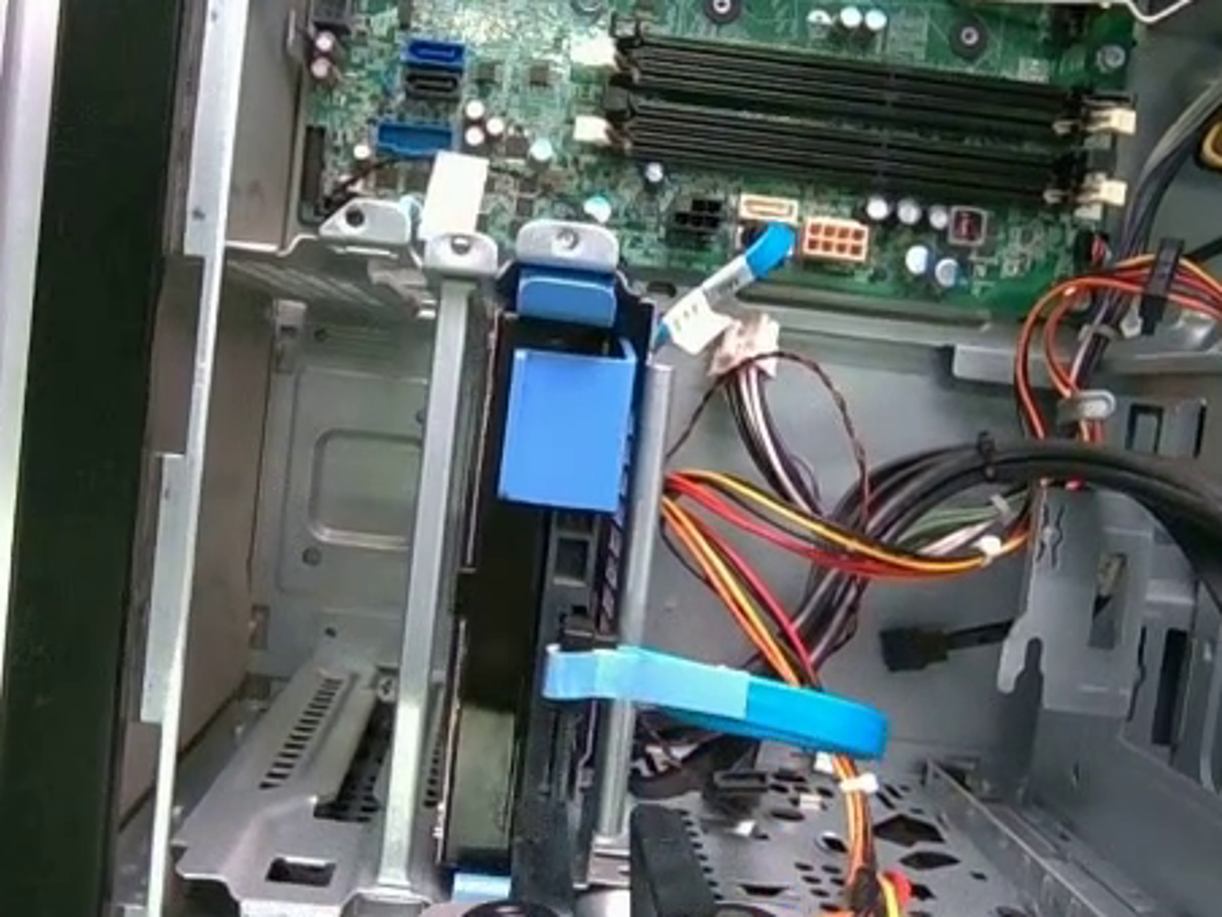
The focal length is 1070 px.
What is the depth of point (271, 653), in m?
0.339
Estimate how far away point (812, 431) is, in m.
0.336
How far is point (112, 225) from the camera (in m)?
0.164
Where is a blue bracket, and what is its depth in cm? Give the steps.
Location: (725, 699)
Endpoints: (549, 665), (889, 730)
Size in pixels = sqrt((889 - 549)^2 + (730 - 665)^2) = 346 px
Real size: about 6.1 cm
Distance = focal length * real size / size in pixels = 1070 * 6.1 / 346 = 18.9 cm
